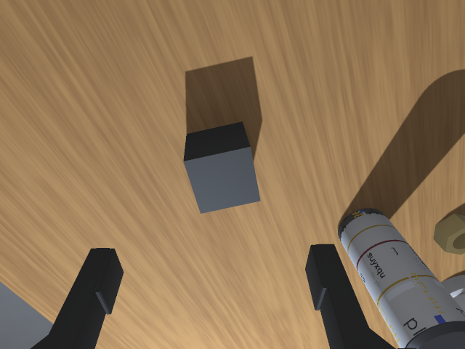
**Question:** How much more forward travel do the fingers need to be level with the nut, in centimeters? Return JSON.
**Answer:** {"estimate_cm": 11.9}

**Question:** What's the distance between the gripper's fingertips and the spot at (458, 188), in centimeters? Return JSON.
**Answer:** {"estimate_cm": 29.7}

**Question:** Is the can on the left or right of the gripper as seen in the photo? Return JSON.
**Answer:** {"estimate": "right"}

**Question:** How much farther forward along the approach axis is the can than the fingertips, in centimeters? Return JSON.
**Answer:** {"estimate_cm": 4.0}

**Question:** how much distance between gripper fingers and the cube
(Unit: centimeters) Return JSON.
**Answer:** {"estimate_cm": 8.7}

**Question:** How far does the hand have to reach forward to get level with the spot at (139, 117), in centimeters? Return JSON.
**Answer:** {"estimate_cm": 13.3}

